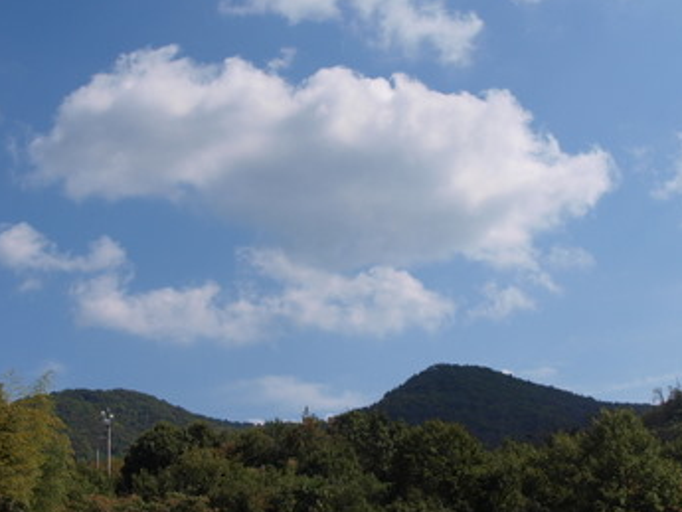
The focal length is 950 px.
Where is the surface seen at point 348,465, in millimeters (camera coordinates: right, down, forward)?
(531, 15398, 69297)

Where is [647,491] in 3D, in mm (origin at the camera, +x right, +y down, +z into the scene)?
(16779, 12963, 52817)

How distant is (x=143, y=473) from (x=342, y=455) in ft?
49.2

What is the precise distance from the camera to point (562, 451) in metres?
61.3

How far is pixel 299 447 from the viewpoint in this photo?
74418 millimetres

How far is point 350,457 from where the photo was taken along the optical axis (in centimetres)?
7162

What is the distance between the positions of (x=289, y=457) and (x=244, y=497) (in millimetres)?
19343

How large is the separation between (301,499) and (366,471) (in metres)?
19.7

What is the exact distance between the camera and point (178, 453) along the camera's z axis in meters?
77.8

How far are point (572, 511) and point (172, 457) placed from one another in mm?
34956

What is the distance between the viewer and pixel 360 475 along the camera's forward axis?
220 feet

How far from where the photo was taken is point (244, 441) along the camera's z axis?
79355mm

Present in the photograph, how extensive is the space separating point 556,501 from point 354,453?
2093cm

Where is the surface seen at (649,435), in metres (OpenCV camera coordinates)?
(18.53, 10.89, 57.99)

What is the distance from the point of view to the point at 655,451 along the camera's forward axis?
56.5 meters

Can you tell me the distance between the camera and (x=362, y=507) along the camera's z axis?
5469 centimetres

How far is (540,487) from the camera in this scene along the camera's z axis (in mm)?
64552
